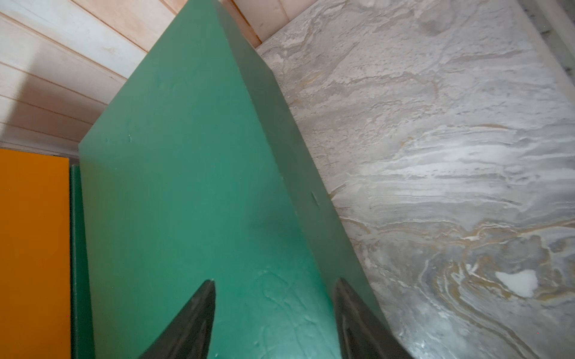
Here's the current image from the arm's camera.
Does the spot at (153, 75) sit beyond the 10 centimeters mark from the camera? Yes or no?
Yes
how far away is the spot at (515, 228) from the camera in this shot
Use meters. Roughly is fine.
About 0.15 meters
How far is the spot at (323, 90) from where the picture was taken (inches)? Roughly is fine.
About 9 inches
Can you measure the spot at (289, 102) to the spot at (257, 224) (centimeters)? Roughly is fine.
About 18 centimeters
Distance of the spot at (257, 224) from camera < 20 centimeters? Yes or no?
Yes
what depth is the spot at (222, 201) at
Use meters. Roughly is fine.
About 0.14 meters
